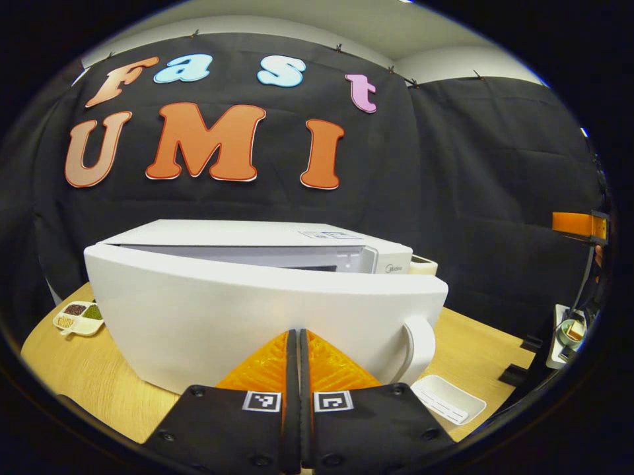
Which of the surface at (135, 268) and the surface at (143, 137) is the camera farther from?
=> the surface at (143, 137)
The surface at (407, 302) vs the surface at (218, 183), which is nearer the lens?
=> the surface at (407, 302)
Does the camera see the surface at (450, 231) at a greater distance than the surface at (163, 139)?
=> yes
Estimate depth: the surface at (267, 147). Measure in millimeters.
=> approx. 642 mm
